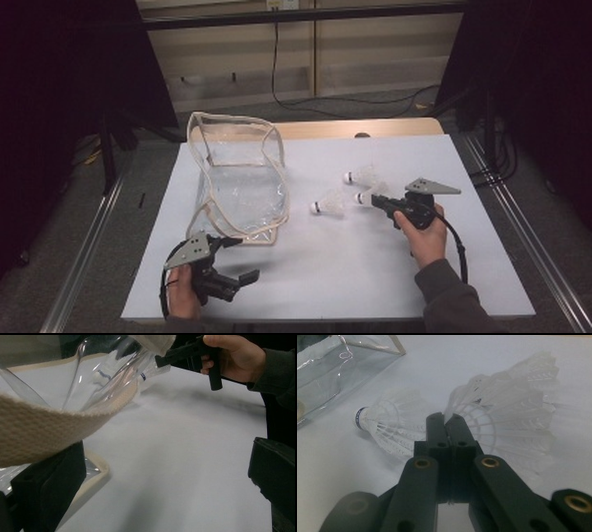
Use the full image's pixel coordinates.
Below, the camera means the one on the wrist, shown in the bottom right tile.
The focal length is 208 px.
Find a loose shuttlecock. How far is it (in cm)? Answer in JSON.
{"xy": [389, 421], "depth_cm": 20.2}
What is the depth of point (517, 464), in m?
0.135
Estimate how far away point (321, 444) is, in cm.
23.1
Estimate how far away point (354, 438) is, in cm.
22.5
